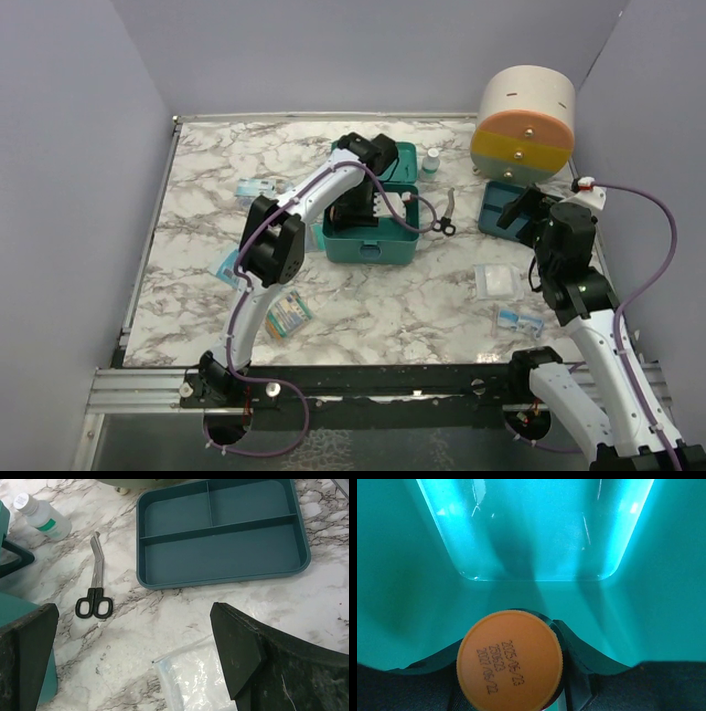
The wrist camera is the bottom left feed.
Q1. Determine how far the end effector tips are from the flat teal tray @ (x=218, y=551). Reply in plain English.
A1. The fingertips are 0.248 metres from the flat teal tray @ (x=218, y=551).

